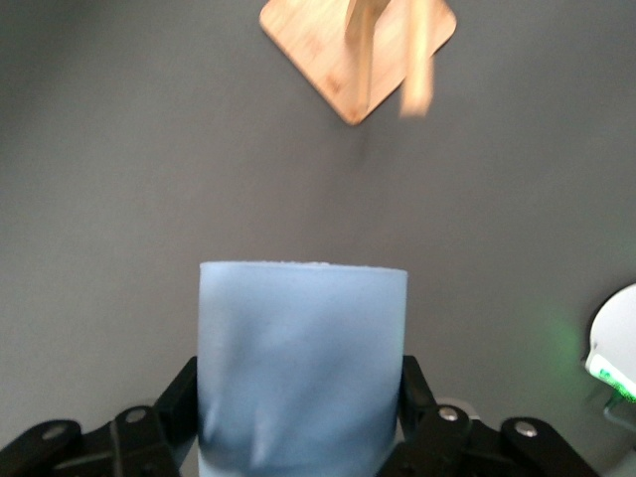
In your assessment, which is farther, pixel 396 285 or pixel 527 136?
pixel 527 136

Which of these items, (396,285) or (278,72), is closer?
(396,285)

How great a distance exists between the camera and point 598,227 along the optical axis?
20.05 inches

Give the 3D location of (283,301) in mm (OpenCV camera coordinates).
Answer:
(-10, 16, 102)

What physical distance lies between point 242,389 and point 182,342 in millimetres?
504

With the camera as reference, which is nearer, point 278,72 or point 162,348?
point 278,72

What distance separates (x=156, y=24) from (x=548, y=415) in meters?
0.775

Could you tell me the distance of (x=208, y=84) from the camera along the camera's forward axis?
45.7cm

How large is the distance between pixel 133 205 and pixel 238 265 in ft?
1.498

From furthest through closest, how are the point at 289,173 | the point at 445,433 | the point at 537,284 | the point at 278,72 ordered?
the point at 537,284 → the point at 289,173 → the point at 278,72 → the point at 445,433

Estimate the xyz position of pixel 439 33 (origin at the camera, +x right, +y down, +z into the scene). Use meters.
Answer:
(0.136, -0.236, 0.435)

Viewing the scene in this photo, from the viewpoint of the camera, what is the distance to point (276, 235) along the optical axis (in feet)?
1.682

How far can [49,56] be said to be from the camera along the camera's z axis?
44.7 centimetres

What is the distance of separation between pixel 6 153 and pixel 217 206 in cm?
27.0

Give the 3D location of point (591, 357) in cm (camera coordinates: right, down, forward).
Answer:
(38.8, 16.8, 54.6)

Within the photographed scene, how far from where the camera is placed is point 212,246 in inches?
20.38

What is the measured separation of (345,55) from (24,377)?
2.147 feet

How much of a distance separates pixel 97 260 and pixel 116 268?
27mm

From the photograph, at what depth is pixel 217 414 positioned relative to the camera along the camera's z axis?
0.365 ft

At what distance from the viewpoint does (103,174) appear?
489 millimetres

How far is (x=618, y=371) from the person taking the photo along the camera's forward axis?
50.3 centimetres

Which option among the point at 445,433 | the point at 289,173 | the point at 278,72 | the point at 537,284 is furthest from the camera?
the point at 537,284

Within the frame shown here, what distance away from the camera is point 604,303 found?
1.750 ft
